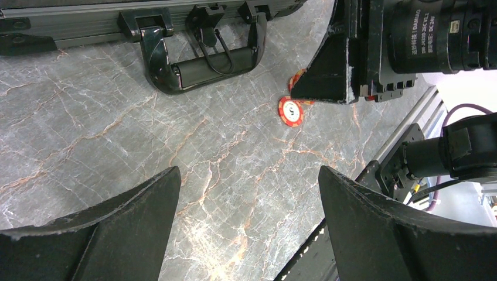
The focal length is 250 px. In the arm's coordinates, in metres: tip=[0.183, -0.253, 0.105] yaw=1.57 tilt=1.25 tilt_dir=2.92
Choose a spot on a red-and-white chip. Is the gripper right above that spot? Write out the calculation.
Red-and-white chip: at (290, 111)
Where the gripper would land: (191, 189)
Offset right in the picture ≈ 0.119 m
Offset up in the picture ≈ 0.103 m
Picture right, in the arm's axes = (cos(yaw), sin(yaw)) = (cos(1.57), sin(1.57)) = (0.001, 1.000)
Picture up, in the arm's axes = (-sin(yaw), cos(yaw)) = (-1.000, 0.001)
Move = offset right × picture right + offset up × picture up = 0.119 × (0.001, 1.000) + 0.103 × (-1.000, 0.001) = (-0.103, 0.119) m
Goal = tip + move = (0.183, -0.253) + (-0.103, 0.119) = (0.080, -0.134) m
Length of the move = √((-0.103)² + 0.119²) = 0.157 m
Lined up (within 0.02 m)? 0.157 ≥ 0.02, so no
